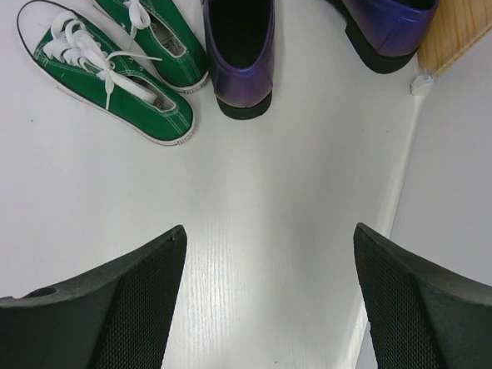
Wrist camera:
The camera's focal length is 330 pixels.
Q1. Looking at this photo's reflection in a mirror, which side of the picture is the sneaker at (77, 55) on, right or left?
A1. right

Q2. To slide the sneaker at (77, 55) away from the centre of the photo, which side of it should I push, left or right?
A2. right

